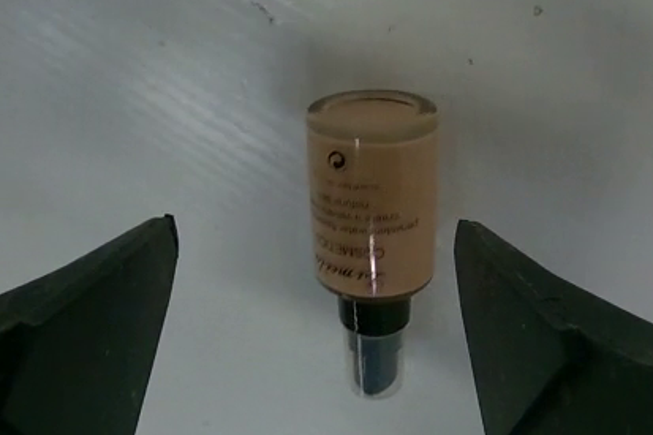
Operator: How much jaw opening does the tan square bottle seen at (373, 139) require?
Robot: I'd say 1.3 inches.
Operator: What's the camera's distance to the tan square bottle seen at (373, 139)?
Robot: I'd say 6.2 inches.
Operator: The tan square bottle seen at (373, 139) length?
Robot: close to 3.8 inches
